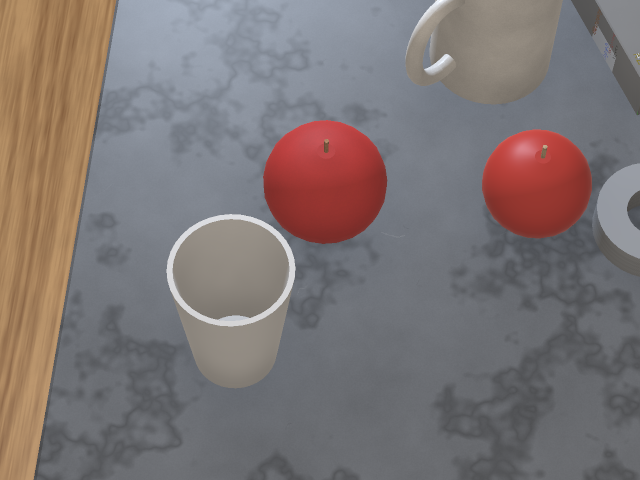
Give me the range from the camera to the mug at (485,47).
a: 49.5 cm b: 104.3 cm c: 71.9 cm
-> b: 104.3 cm
What's the camera depth reading for point (539,135)?
a: 473.8 cm b: 101.6 cm c: 47.0 cm d: 219.4 cm
-> b: 101.6 cm
Estimate the camera's range to the cup at (232,288).
a: 197.7 cm b: 787.1 cm c: 99.1 cm d: 394.4 cm
-> c: 99.1 cm
So how far away from us is point (433,129) in this picture?
a: 108.1 cm b: 188.4 cm
-> a: 108.1 cm
